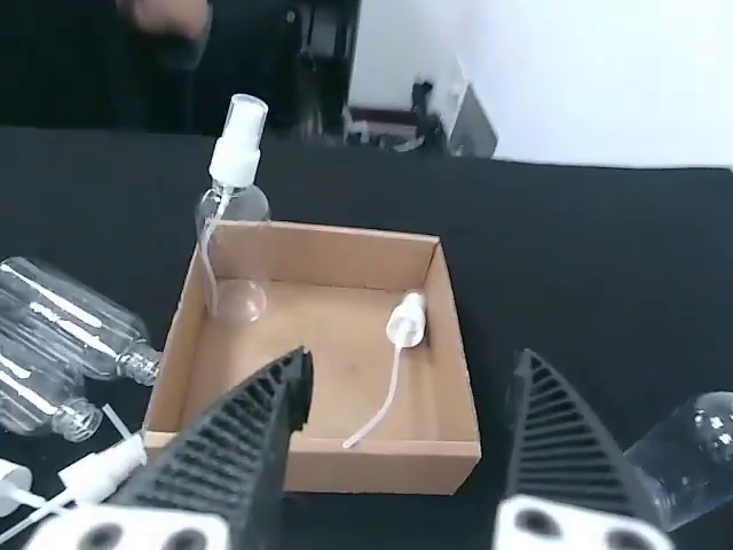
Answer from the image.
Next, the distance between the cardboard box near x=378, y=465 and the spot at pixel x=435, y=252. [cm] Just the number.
14.0
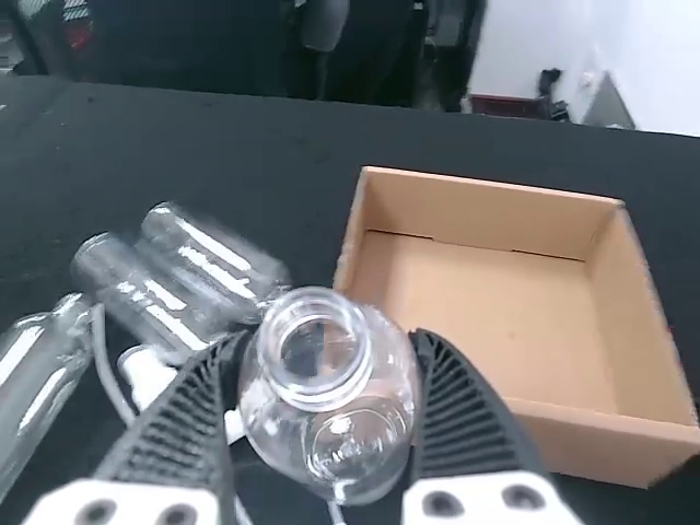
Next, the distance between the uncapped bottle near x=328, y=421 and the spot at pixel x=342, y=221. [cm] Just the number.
23.5
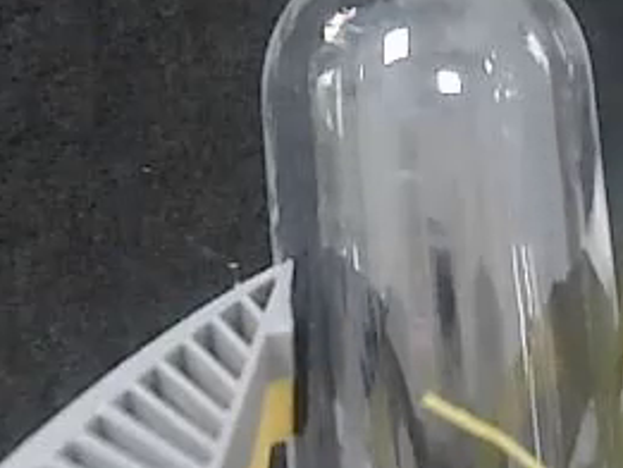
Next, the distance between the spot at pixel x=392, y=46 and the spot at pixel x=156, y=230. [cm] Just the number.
5.1
